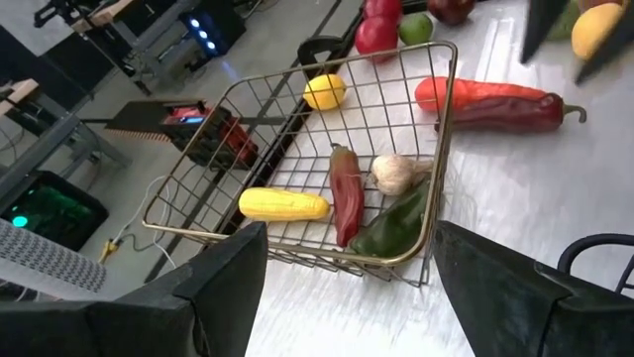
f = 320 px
range to the whitish garlic from gripper tips: 23.0 cm
TCP to the red pepper along tool axis: 21.8 cm
